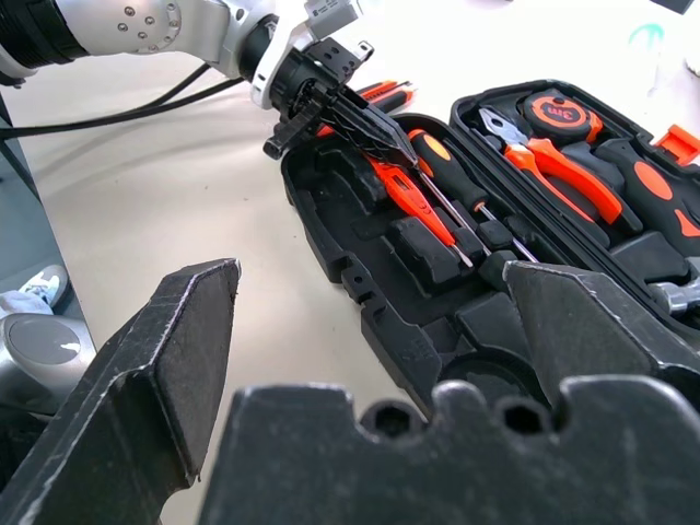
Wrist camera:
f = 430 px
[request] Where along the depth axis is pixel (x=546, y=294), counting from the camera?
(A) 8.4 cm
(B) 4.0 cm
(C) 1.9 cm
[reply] A
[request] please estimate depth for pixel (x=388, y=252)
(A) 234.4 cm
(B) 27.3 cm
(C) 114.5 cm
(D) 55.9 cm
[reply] B
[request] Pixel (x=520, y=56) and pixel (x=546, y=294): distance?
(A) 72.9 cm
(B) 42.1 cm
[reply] B
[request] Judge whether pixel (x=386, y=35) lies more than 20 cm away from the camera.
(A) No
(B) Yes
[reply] B
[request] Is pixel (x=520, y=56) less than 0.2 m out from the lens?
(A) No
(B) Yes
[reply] A
